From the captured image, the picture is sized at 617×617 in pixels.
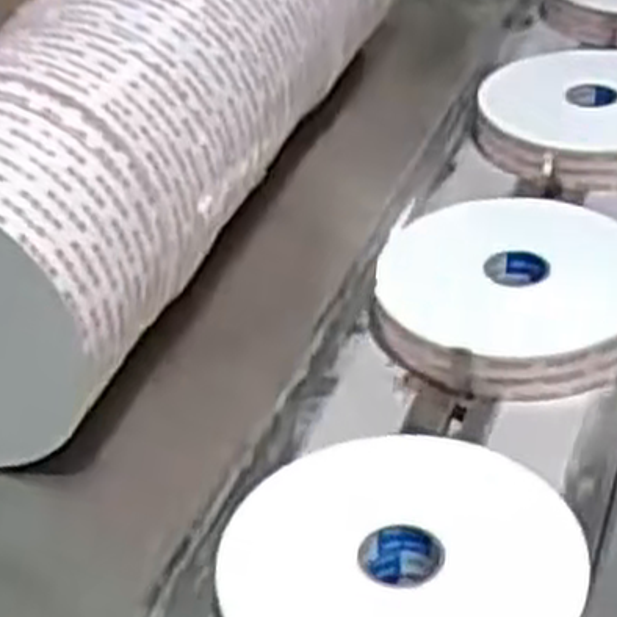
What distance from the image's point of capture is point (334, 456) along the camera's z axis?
628 mm

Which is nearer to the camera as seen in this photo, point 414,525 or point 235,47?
point 414,525

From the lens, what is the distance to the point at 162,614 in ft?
1.96

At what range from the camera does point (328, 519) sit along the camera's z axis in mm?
599

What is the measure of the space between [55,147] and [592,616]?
1.100ft

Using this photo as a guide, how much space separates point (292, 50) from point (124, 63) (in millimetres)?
151

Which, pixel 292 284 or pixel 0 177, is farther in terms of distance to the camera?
pixel 292 284

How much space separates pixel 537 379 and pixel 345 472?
14.5cm

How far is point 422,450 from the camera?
632 mm

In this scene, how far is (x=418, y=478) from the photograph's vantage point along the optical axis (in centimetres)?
61.5

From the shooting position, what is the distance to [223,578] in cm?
57.5

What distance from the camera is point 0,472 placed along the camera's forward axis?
65.9 cm

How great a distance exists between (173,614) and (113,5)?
0.34m

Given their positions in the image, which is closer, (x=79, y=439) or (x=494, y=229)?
(x=79, y=439)

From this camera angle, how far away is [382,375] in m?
0.73

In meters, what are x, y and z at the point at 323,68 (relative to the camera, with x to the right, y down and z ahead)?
(0.010, -0.160, 0.838)

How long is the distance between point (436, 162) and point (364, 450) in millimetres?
378

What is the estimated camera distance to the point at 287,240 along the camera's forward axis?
84.4 cm

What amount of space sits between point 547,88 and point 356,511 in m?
0.46

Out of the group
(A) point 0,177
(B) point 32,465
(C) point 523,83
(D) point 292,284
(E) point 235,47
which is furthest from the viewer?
(C) point 523,83

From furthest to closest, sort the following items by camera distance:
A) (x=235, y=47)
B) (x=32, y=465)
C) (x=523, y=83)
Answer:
(x=523, y=83)
(x=235, y=47)
(x=32, y=465)

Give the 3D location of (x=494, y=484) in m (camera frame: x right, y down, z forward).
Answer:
(0.092, 0.088, 0.614)

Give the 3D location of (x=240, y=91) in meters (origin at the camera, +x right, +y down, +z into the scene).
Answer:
(-0.040, -0.128, 0.746)
